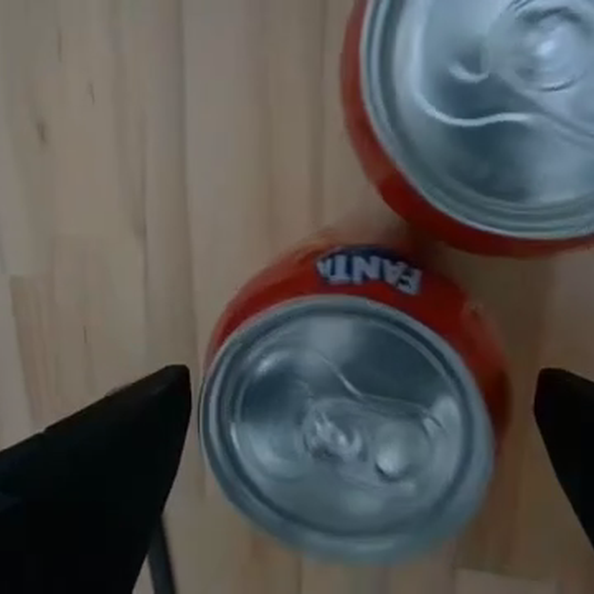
how far is the red canned beverage at (355, 405) away from the gripper tips
(Unit: inches) Number only. -> 0.8
